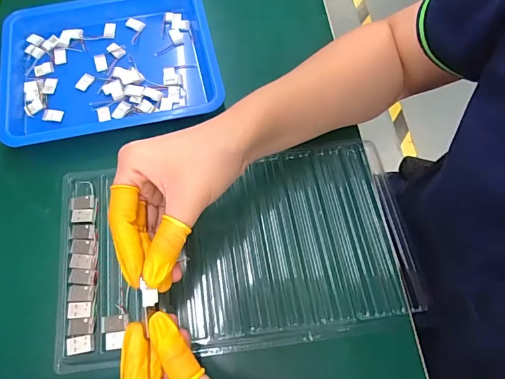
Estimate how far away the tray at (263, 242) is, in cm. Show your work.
Opposite edges: (56, 310), (414, 265)
Physical size ≈ 30.9 cm
Apparent size = √((414 - 56)² + (310 - 265)²) = 361 px
Focal length ≈ 390 px
Depth = focal length · physical size / apparent size = 390 · 30.9 / 361 = 33.4 cm
